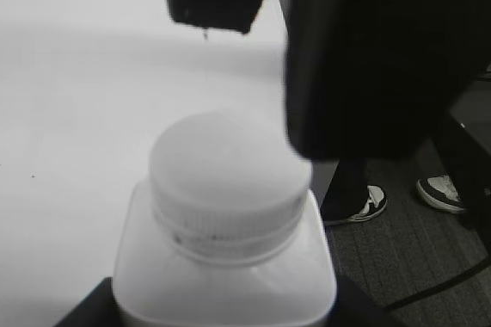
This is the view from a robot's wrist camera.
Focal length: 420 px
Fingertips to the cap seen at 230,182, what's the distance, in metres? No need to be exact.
0.04
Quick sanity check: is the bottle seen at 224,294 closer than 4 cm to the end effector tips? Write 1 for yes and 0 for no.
1
